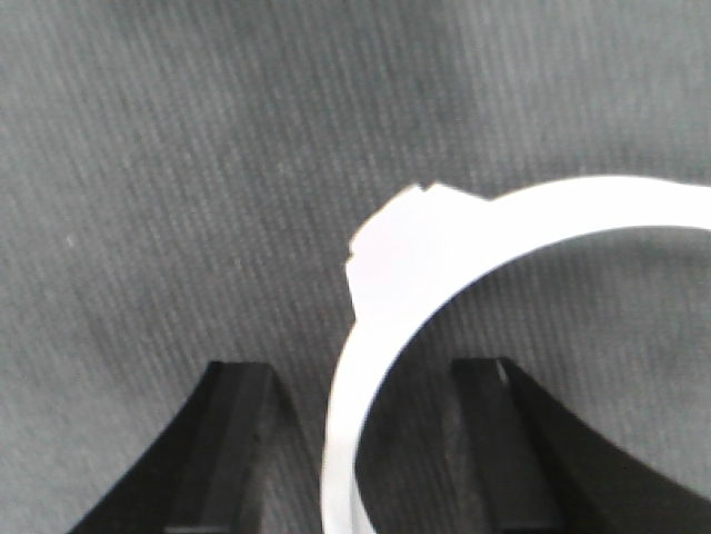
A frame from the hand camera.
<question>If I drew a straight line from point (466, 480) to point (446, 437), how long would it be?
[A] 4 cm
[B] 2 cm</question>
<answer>B</answer>
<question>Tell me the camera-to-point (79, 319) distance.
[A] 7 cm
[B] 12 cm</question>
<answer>B</answer>
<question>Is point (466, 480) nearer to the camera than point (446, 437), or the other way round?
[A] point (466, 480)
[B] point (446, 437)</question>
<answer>A</answer>
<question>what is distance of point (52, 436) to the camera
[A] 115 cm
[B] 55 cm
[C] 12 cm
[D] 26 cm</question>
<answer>C</answer>
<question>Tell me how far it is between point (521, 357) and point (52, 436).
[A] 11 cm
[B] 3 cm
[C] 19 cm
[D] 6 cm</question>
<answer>A</answer>
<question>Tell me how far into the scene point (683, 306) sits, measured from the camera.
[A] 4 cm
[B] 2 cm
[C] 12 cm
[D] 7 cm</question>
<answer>C</answer>
